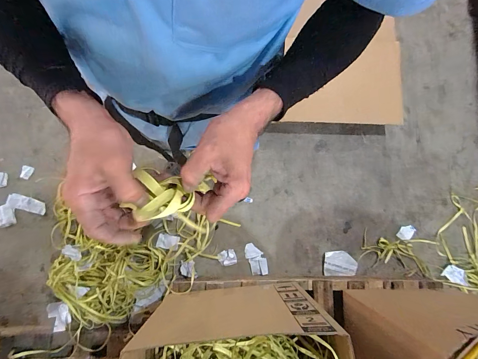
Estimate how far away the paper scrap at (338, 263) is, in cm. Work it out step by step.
Endpoints: (323, 263), (357, 263)
Physical size ≈ 17.6 cm
Size in pixels = 357 - 323 = 34 px
Focal length ≈ 260 px
Depth = focal length * physical size / size in pixels = 260 * 17.6 / 34 = 134.6 cm
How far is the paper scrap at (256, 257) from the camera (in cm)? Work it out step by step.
Endpoints: (250, 242), (262, 275)
Physical size ≈ 18.2 cm
Size in pixels = sqrt((262 - 250)^2 + (275 - 242)^2) = 35 px
Depth = focal length * physical size / size in pixels = 260 * 18.2 / 35 = 135.2 cm
